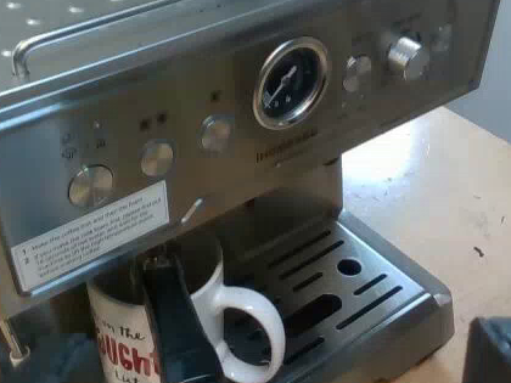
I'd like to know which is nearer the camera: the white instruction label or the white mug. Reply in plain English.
Looks like the white instruction label.
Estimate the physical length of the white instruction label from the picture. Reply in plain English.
close to 0.068 meters
